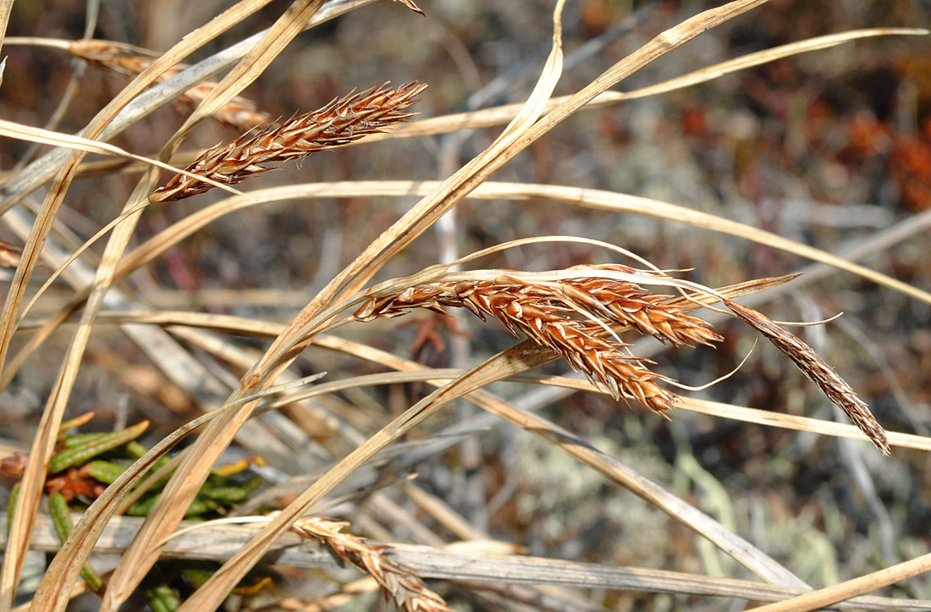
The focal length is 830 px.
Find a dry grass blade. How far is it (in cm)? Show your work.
Position in the image: (660, 87)
Edges: (377, 136), (924, 31)
Span in pixels = sqrt((924 - 377)**2 + (136 - 31)**2) = 557 px
Real span ~ 6.8 cm
Distance from the camera = focal length * real span / span in pixels = 830 * 6.8 / 557 = 10.1 cm
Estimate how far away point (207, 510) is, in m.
0.100
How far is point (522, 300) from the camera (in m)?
0.069
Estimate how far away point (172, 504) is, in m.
0.087
